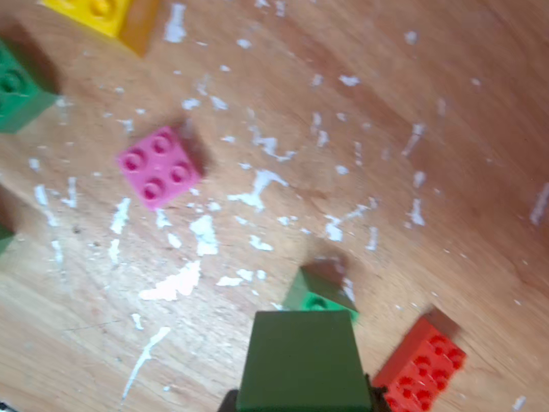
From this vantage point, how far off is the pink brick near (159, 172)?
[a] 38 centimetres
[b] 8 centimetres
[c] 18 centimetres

c

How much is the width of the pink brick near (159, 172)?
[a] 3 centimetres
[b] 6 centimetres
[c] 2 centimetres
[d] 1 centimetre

a

